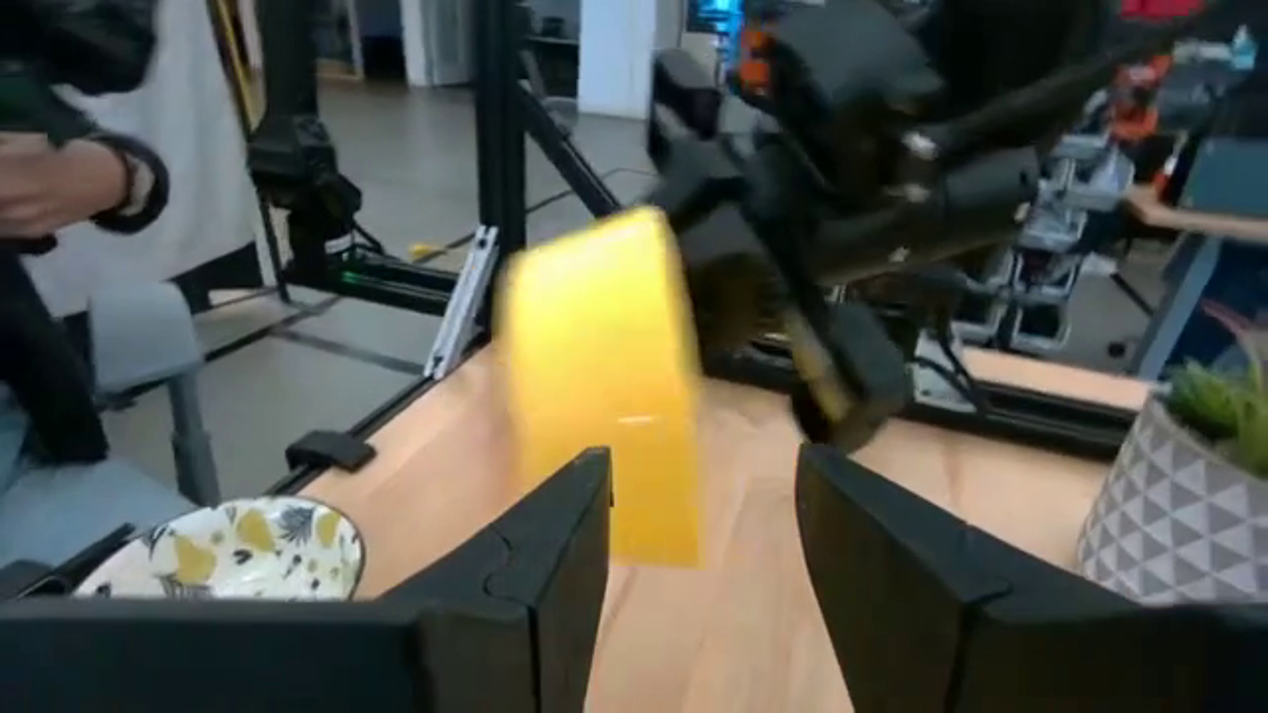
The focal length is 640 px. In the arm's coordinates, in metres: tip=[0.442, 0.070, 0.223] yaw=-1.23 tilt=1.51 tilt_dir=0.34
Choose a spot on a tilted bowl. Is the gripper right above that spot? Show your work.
Tilted bowl: pixel (258, 551)
Where the gripper would land: below the picture
Gap right in the picture ≈ -0.199 m
Gap up in the picture ≈ 0.170 m
Picture right, in the arm's axes = (cos(yaw), sin(yaw)) = (cos(-1.23), sin(-1.23)) = (0.334, -0.942)
Picture up, in the arm's axes = (-sin(yaw), cos(yaw)) = (0.942, 0.334)
Move = gap right · picture right + gap up · picture up = -0.199 · (0.334, -0.942) + 0.170 · (0.942, 0.334) = (0.094, 0.244) m
Target = tip + move = (0.442, 0.070) + (0.094, 0.244) = (0.536, 0.314) m
Length of the move = √(0.094² + 0.244²) = 0.261 m
Lined up (within 0.02 m)? 0.261 ≥ 0.02, so no
